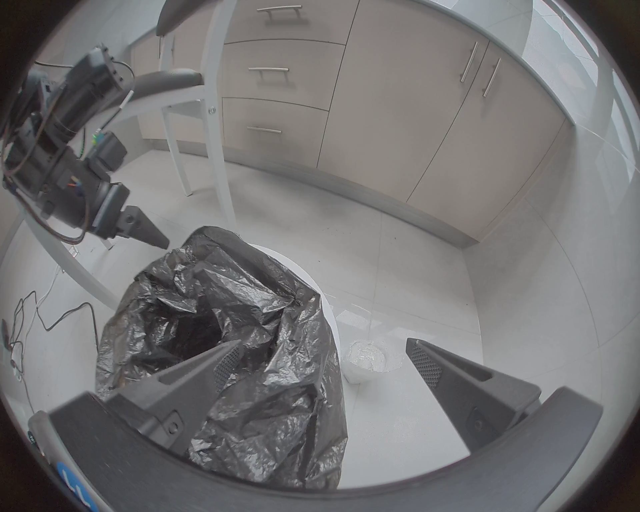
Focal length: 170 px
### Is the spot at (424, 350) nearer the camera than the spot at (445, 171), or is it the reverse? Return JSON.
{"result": "spot at (424, 350)"}

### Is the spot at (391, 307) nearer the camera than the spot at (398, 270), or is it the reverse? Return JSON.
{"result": "spot at (391, 307)"}

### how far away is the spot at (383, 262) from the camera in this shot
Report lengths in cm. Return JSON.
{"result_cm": 56.8}

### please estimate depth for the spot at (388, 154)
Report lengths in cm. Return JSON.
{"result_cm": 51.7}

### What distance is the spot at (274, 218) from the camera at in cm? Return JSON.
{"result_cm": 58.7}

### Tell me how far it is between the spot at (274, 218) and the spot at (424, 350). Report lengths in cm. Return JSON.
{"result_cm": 58.4}

